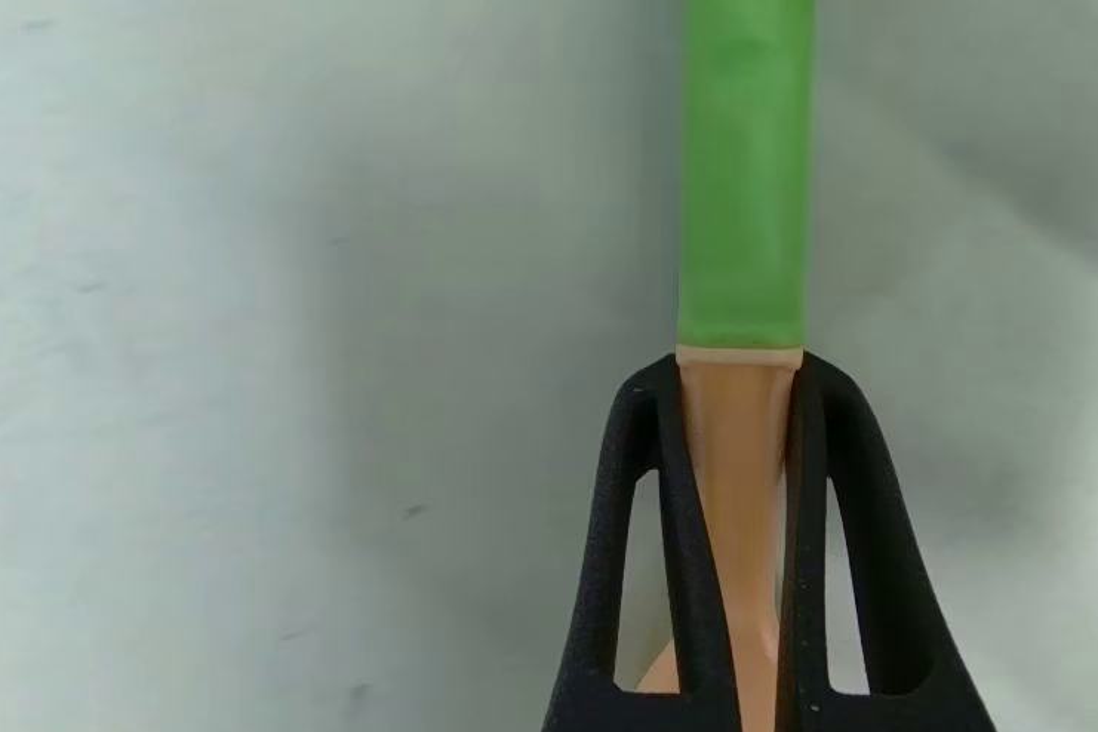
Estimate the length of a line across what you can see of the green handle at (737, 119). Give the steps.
Real size: about 1.3 cm
Edge pixels: (685, 119), (808, 121)
Size in the image = sqrt((808 - 685)^2 + (121 - 119)^2) = 123 px
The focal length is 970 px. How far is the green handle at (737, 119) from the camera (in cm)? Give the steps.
Distance = focal length * real size / size in the image = 970 * 1.3 / 123 = 10.3 cm
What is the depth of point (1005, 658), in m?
0.14
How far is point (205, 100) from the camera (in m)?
0.12
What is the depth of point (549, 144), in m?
0.12
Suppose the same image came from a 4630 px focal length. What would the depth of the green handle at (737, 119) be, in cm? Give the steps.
Distance = focal length * real size / size in the image = 4630 * 1.3 / 123 = 48.9 cm
